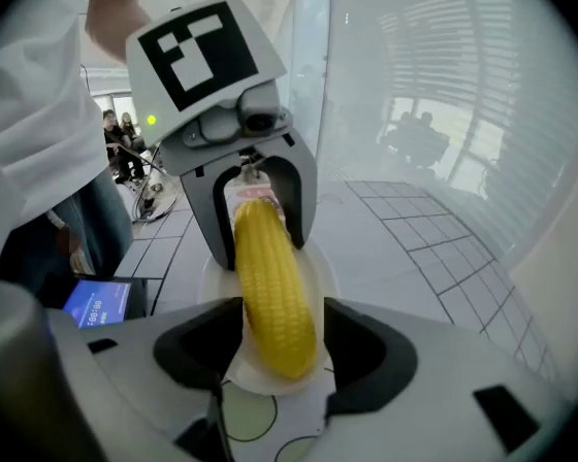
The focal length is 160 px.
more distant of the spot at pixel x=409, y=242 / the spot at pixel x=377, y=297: the spot at pixel x=409, y=242
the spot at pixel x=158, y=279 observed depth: 13.9 cm
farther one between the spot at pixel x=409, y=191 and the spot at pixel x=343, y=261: the spot at pixel x=409, y=191
